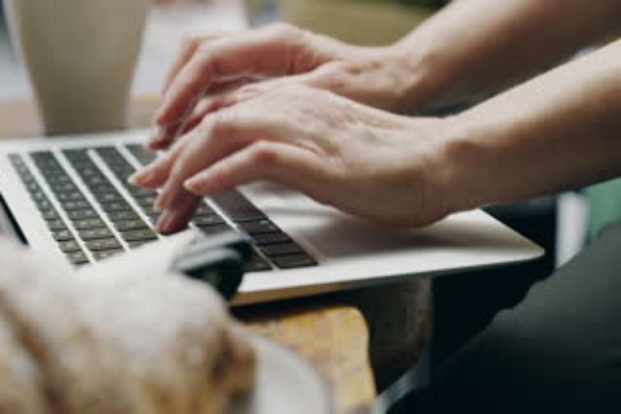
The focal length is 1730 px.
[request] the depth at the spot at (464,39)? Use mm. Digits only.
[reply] 939
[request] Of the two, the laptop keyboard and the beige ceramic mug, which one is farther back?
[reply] beige ceramic mug
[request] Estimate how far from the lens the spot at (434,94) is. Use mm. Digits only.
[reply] 937
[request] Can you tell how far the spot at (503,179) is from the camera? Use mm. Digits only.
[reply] 775
